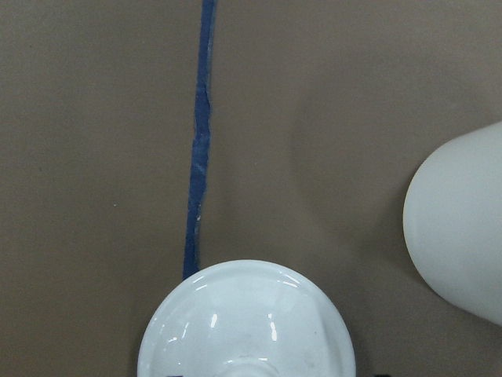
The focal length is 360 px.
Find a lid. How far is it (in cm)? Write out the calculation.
Position in the image: (247, 322)
Edges: (151, 318), (341, 318)
Span in the image = 341 - 151 = 190 px
True span: about 9.4 cm
Distance = focal length * true span / span in the image = 360 * 9.4 / 190 = 17.8 cm
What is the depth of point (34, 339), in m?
0.19
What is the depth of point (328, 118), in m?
0.20
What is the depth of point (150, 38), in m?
0.20
